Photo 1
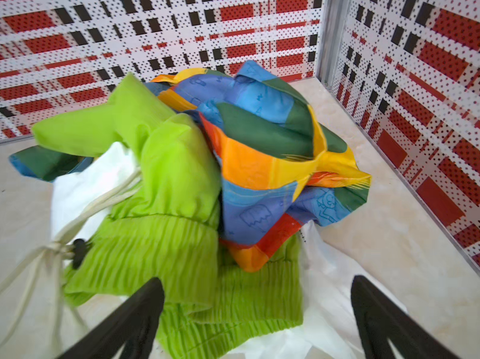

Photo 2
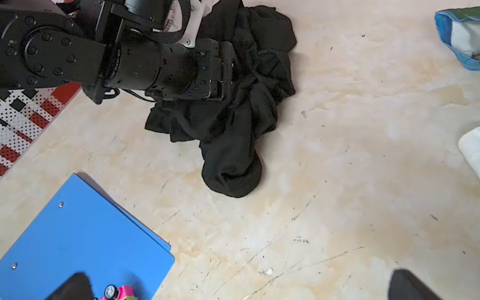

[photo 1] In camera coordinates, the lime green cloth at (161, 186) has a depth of 15 centimetres.
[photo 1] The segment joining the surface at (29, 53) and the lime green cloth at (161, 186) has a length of 48 centimetres.
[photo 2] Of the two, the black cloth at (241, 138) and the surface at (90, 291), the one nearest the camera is the surface at (90, 291).
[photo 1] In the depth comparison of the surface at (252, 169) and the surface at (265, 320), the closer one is the surface at (252, 169).
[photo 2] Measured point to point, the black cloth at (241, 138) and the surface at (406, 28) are 28 centimetres apart.
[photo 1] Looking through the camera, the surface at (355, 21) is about 37 centimetres away.
